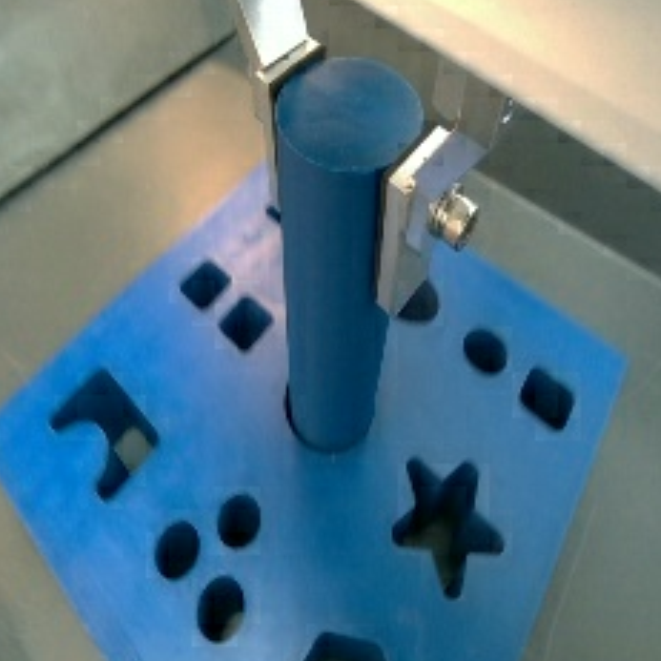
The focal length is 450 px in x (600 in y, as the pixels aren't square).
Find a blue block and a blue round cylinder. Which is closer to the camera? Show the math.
Blue block: at (241, 556), depth ≈ 18.1 cm
Blue round cylinder: at (341, 124), depth ≈ 11.0 cm
Compare the depths: 11.0 < 18.1
Answer: blue round cylinder
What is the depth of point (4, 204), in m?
0.35
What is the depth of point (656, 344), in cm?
28.9
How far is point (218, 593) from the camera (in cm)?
18.5
